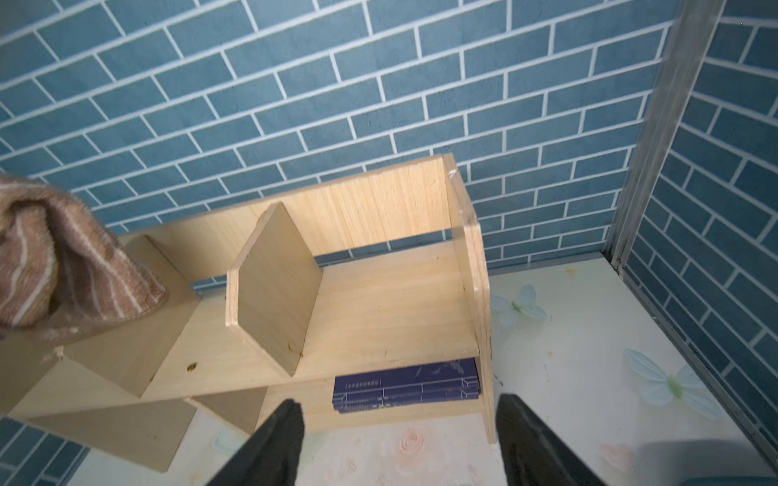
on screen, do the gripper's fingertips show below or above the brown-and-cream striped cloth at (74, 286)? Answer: below
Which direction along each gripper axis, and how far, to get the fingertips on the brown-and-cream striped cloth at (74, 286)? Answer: left by 10.4 in; down by 1.5 in; forward by 4.9 in
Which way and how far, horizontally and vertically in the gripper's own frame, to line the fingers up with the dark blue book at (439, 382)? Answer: right by 2.3 in; down by 8.1 in
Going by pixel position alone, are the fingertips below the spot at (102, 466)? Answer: no
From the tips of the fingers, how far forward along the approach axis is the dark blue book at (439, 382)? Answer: approximately 7.0 in
